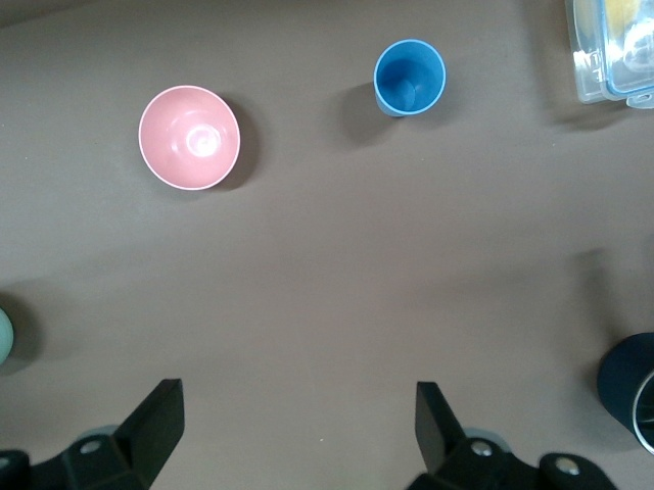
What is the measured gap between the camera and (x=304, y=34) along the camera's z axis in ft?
1.798

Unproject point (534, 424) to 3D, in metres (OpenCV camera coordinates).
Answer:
(0.336, 0.290, 0.640)

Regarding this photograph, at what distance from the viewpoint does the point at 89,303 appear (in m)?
0.617

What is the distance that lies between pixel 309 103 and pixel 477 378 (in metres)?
0.497

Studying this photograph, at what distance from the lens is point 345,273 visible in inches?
23.71

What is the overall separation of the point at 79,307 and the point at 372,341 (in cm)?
46.5

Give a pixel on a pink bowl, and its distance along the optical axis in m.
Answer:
[189, 138], 0.560 m

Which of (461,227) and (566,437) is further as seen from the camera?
(566,437)

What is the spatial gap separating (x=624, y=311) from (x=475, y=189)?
1.008ft

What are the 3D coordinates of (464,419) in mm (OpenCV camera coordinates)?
(220, 281, 640)

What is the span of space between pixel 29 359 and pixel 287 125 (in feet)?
1.839

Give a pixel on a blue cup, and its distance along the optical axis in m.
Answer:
[408, 78], 0.547 m

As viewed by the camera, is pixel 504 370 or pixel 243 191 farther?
pixel 504 370

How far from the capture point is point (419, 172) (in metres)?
0.577

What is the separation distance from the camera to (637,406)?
22.96 inches

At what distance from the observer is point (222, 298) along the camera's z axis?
0.611 m

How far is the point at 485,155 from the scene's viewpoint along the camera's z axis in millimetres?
571

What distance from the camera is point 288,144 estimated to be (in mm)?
573

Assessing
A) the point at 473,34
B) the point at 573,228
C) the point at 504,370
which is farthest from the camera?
the point at 504,370
